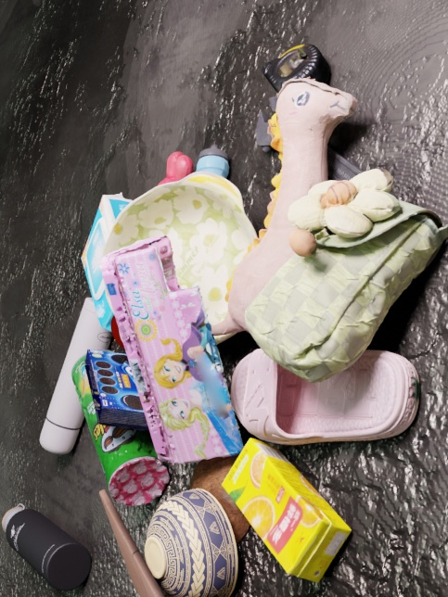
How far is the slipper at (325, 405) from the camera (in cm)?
77.5
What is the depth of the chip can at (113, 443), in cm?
105.5
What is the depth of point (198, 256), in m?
0.93
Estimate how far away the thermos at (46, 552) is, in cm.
117.3
